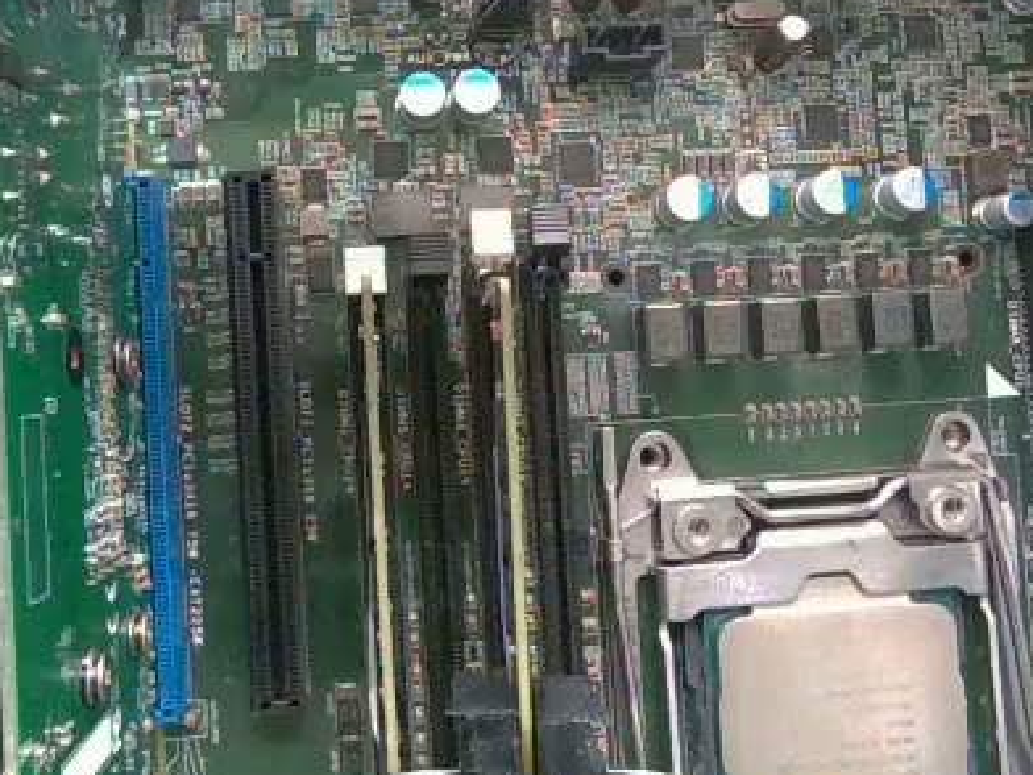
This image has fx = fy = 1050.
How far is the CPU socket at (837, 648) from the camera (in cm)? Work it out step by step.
Physical span ≈ 7.6 cm
Edge pixels: (609, 659), (1025, 640)
Span in pixels = √((1025 − 609)² + (659 − 640)²) = 416 px
Depth = focal length × physical span / span in pixels = 1050 × 7.6 / 416 = 19.2 cm
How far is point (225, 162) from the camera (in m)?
0.185
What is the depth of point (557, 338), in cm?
18.4
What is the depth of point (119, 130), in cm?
16.7
